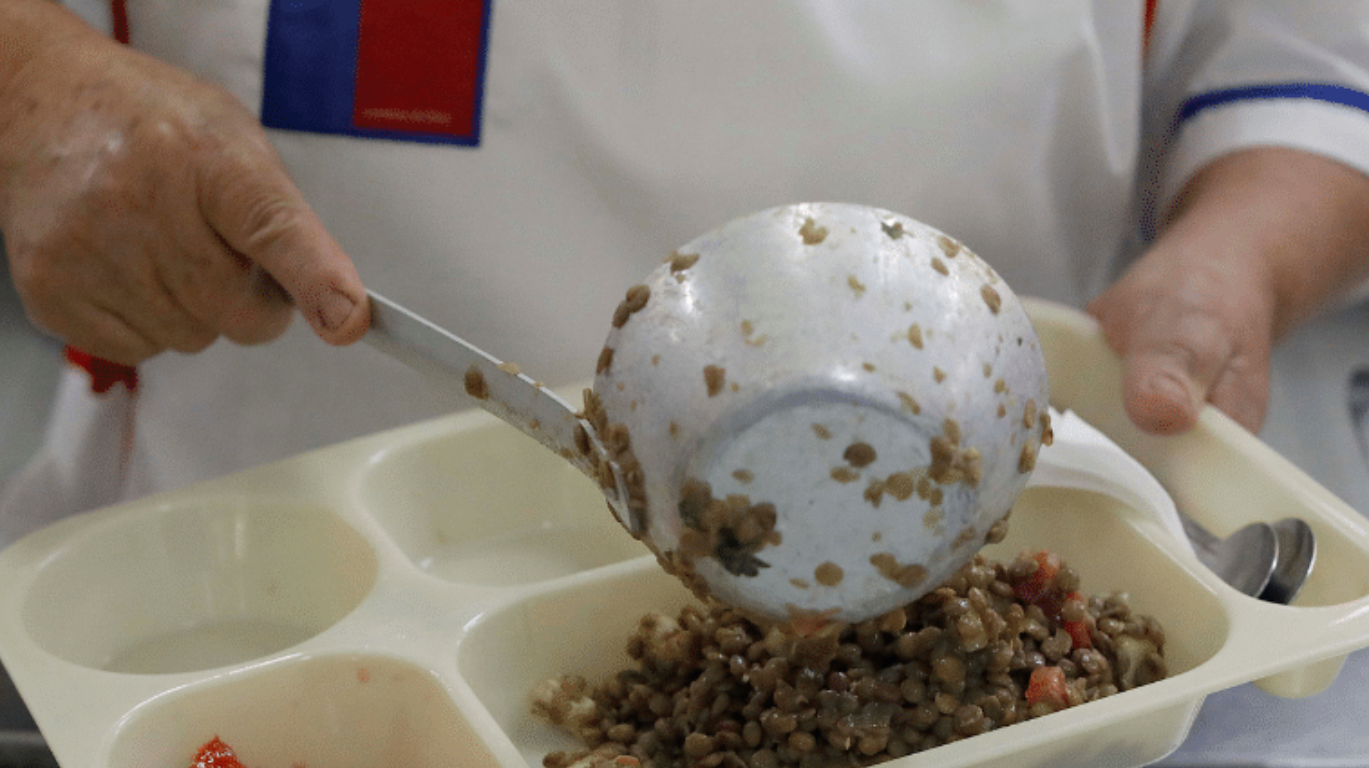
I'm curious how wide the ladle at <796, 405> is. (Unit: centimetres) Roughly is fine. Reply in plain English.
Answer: The breadth of the ladle at <796, 405> is about 10cm.
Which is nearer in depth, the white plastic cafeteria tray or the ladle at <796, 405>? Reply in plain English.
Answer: When the white plastic cafeteria tray and the ladle at <796, 405> are compared by distance to the camera, the closer is the ladle.
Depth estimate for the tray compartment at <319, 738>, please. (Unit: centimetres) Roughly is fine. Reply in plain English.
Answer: From the viewpoint of this photo, the tray compartment at <319, 738> is 61cm away.
